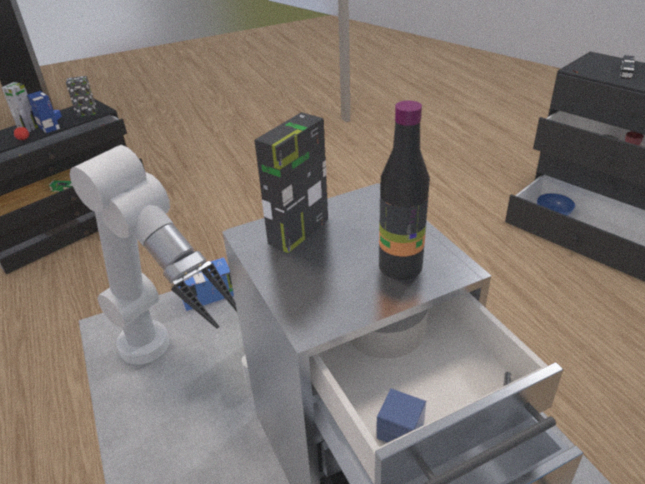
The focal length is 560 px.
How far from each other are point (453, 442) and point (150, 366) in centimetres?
81.4

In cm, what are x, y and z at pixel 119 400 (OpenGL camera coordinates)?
(-41.9, -32.7, -116.3)

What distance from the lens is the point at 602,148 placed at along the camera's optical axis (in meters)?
2.325

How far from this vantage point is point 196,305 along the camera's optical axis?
0.937 meters

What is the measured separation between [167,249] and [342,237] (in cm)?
31.4

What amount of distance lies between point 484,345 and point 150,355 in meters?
0.768

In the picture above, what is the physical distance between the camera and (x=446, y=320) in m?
0.797

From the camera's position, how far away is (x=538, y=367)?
2.157 ft

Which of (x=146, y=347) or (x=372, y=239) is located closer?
(x=372, y=239)

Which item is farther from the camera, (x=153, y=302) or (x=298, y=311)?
(x=153, y=302)

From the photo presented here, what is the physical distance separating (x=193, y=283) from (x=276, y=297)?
65.8 cm

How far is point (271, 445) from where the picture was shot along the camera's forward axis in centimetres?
106.0

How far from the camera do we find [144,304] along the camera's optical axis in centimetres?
117.5

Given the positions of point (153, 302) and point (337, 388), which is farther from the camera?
point (153, 302)

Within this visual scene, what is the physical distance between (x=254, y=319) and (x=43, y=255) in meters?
2.145

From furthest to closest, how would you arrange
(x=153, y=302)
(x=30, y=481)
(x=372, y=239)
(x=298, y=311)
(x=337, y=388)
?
(x=30, y=481) → (x=153, y=302) → (x=372, y=239) → (x=298, y=311) → (x=337, y=388)

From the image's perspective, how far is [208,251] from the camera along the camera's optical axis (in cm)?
260.8

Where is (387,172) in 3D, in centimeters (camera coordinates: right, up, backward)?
(7.7, 8.2, -66.9)

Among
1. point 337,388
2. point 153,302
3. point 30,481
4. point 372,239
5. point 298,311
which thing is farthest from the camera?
point 30,481

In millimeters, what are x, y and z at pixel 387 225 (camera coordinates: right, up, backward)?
(81, 21, -702)

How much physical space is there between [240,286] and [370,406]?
0.280 metres

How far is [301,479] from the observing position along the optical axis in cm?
87.7

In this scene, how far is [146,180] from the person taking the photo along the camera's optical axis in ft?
3.210
